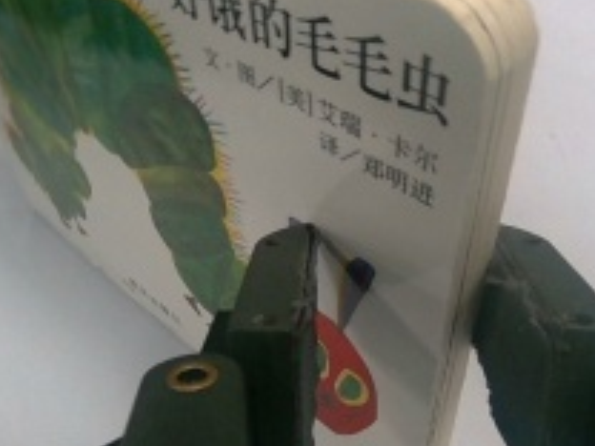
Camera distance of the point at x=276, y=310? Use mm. About 74 mm.
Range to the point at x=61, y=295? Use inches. About 8.3 in.
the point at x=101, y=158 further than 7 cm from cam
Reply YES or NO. YES.
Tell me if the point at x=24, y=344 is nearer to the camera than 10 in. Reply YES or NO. YES.
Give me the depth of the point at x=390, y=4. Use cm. About 6.3 cm.
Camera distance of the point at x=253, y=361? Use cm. About 7.1 cm.
